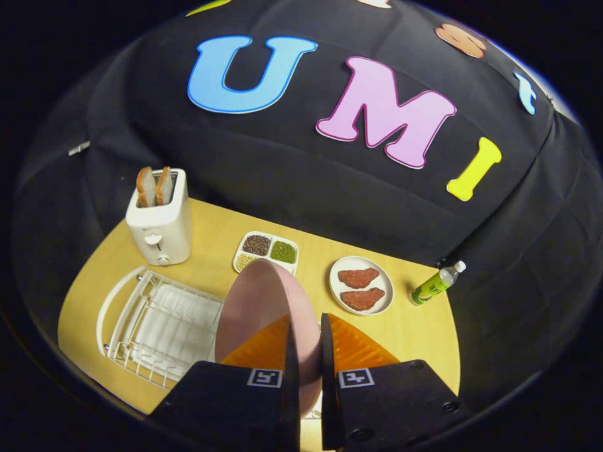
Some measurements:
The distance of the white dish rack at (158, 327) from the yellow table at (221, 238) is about thirty-one centimetres.
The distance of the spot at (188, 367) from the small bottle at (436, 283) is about sixty-four centimetres.
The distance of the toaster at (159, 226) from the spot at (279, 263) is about thirty centimetres.
